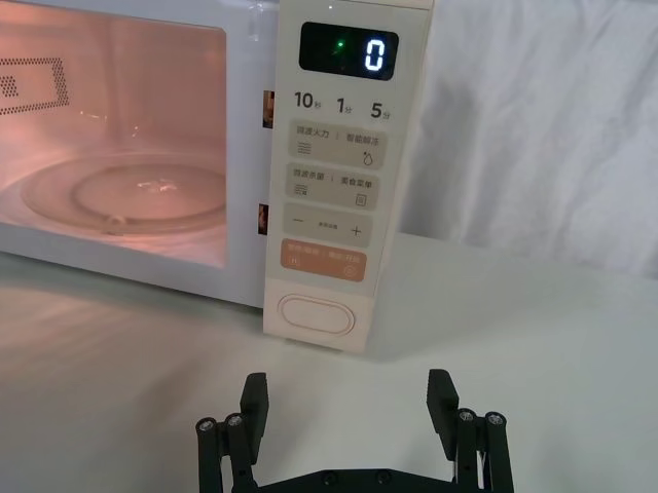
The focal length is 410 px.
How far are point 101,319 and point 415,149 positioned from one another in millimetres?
450

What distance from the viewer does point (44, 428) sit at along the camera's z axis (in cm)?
24.3

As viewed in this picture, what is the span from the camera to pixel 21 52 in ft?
1.374

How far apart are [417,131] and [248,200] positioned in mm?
376

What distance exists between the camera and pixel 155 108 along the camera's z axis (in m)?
0.570

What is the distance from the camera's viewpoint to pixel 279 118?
24.2 cm

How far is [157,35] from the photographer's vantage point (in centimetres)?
52.9

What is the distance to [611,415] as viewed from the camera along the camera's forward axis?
0.304 metres

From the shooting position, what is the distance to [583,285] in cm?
47.5

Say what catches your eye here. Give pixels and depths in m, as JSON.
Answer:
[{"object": "wide cream pill-shaped button", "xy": [318, 314], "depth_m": 0.299}, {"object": "orange rectangular key", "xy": [326, 261], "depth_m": 0.278}]

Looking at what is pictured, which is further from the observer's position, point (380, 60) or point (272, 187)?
point (272, 187)

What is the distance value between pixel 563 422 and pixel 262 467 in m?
0.218

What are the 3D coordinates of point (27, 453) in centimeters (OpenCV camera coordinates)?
(-17.1, 11.7, 22.9)

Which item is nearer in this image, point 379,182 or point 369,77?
point 369,77

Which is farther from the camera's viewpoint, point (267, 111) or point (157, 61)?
point (157, 61)

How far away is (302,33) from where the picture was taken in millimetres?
219

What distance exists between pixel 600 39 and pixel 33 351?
2.226ft

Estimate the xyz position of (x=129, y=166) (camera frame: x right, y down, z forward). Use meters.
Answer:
(-0.243, -0.101, 0.493)
